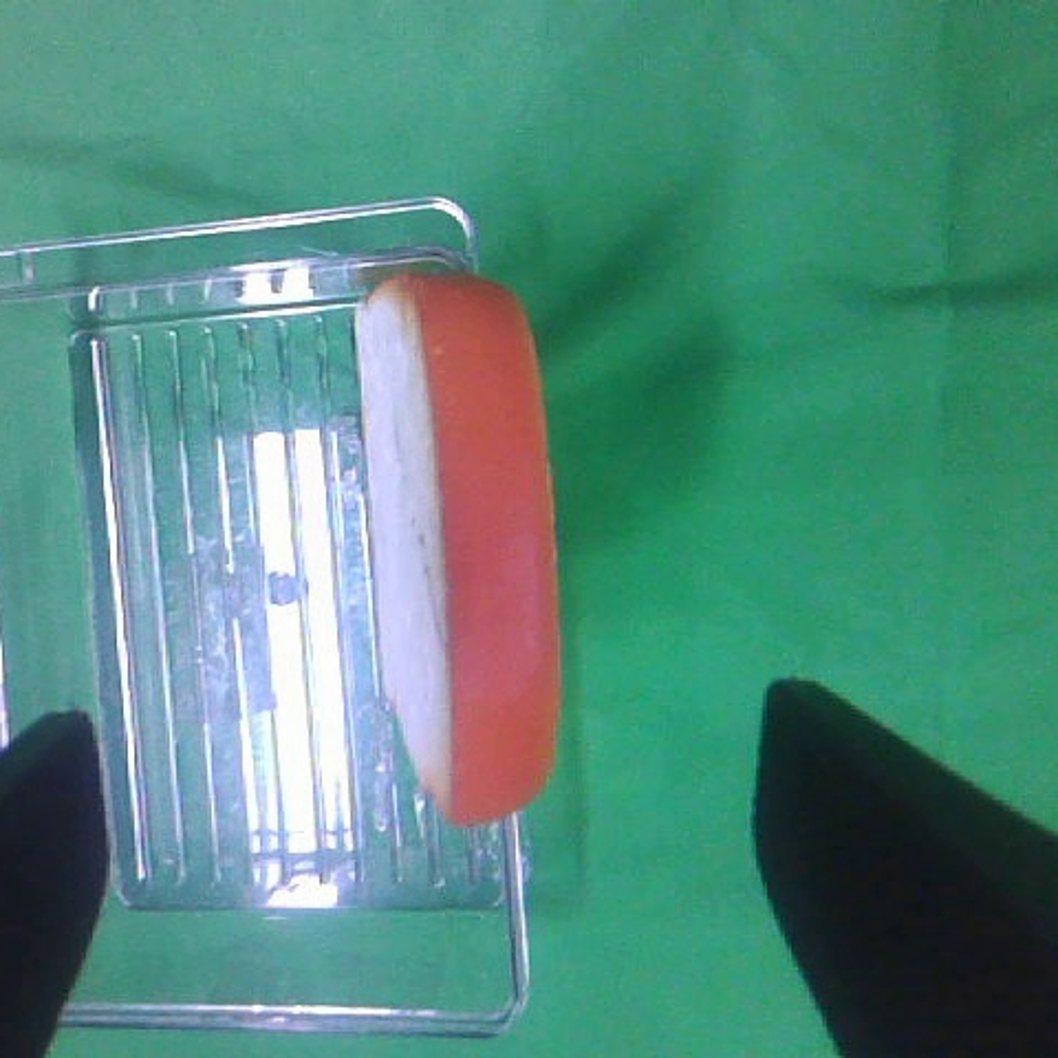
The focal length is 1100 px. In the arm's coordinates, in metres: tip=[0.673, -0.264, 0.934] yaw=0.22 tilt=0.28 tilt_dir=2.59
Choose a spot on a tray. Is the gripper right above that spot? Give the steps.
Tray: pixel (157, 397)
Going straight down, the gripper lands at: (482, 608)
Error right in the image ~ -0.113 m
Error up in the image ~ 0.021 m
Image right, in the arm's axes = (cos(yaw), sin(yaw)) = (cos(0.22), sin(0.22)) = (0.976, 0.218)
Image up, in the arm's axes = (-sin(yaw), cos(yaw)) = (-0.218, 0.976)
Move = error right * image right + error up * image up = -0.113 * (0.976, 0.218) + 0.021 * (-0.218, 0.976) = (-0.115, -0.004) m
Target = tip + move = (0.673, -0.264) + (-0.115, -0.004) = (0.558, -0.268) m
Distance to move = sqrt((-0.115)**2 + (-0.004)**2) = 0.115 m
Lined up (within 0.02 m)? 0.115 >= 0.02, so no
